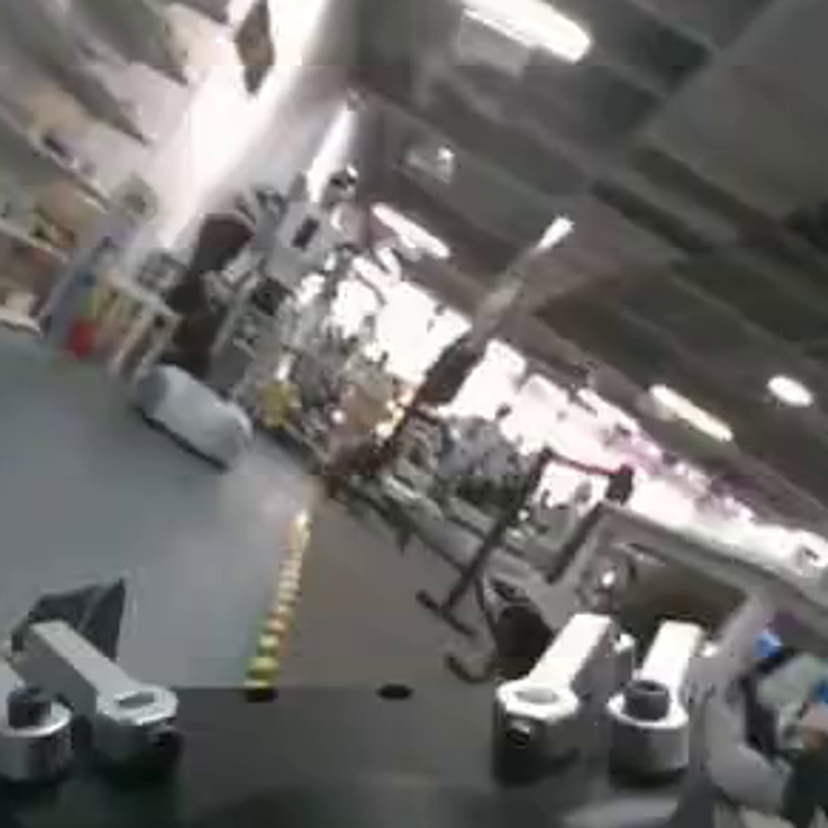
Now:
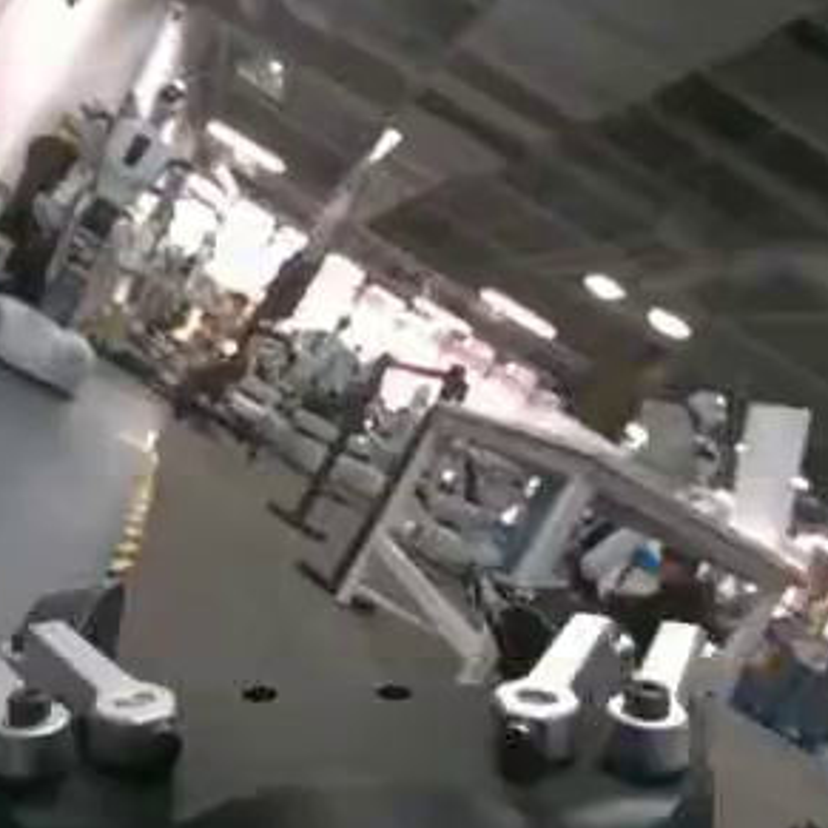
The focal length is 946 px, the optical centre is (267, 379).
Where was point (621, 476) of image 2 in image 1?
[804, 597]
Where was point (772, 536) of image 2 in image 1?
out of view
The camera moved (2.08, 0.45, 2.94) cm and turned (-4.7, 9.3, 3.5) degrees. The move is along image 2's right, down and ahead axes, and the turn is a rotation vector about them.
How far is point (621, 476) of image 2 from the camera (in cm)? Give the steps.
Match in image 1: (804, 597)
Lens distortion: small
Without the rotation = (804, 597) rotated by (4.7, -9.3, -3.5) degrees = (620, 478)
Shift in y = 478 - 476 = 2 px, too small to triangulate
Depth ≈ 191.9 cm
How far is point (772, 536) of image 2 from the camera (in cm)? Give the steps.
Match in image 1: out of view, so can't triangulate
Depth ≈ 186.2 cm
